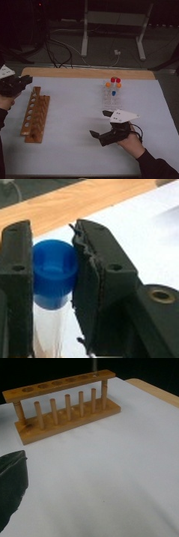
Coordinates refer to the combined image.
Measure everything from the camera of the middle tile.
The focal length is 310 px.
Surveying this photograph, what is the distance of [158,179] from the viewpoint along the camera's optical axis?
0.558 metres

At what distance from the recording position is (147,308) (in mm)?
70

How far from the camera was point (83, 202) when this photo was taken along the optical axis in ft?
1.588

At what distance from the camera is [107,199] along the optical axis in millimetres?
498

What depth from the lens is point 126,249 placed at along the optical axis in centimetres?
39.4

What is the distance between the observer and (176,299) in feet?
0.245

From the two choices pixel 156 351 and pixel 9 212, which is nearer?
pixel 156 351

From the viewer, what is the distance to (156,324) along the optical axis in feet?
0.216

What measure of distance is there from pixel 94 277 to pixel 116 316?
0.011m

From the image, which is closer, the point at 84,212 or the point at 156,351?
the point at 156,351

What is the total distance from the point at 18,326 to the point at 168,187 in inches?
18.53

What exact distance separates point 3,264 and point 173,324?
4.1 centimetres

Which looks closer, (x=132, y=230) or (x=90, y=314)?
(x=90, y=314)

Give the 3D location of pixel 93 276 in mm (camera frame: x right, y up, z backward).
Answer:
(1, -2, -83)

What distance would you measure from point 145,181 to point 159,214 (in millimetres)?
122

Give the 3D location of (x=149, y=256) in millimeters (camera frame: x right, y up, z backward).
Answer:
(68, 15, -391)

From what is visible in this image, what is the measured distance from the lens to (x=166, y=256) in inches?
15.55

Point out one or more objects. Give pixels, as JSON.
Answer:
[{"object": "blue cap", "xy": [53, 273]}]
